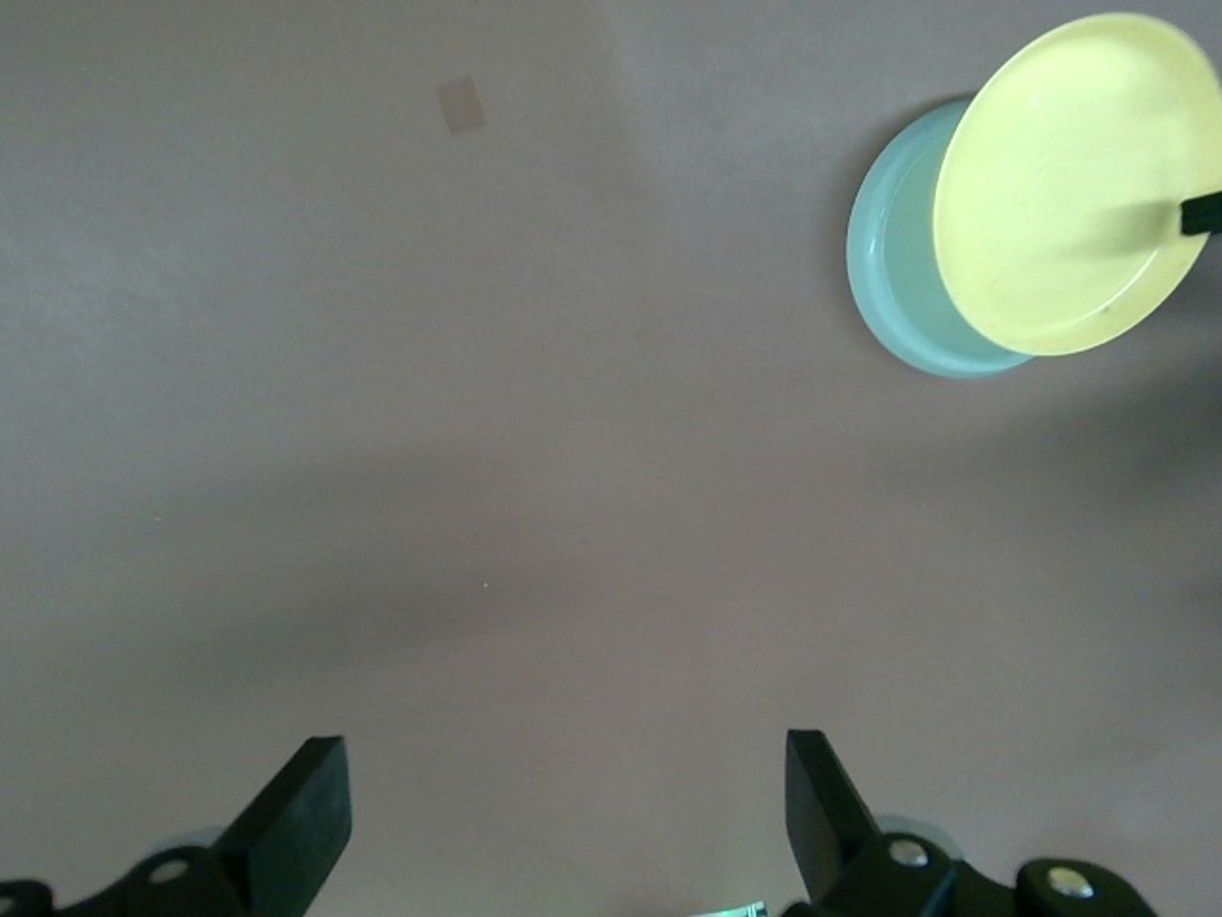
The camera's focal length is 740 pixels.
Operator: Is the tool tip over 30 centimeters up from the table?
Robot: Yep.
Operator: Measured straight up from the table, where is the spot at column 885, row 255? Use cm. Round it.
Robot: 3 centimeters.
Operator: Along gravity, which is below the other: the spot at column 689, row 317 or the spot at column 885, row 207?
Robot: The spot at column 689, row 317.
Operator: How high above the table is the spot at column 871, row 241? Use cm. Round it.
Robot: 2 centimeters.
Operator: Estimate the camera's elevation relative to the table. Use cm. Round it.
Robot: 50 centimeters.
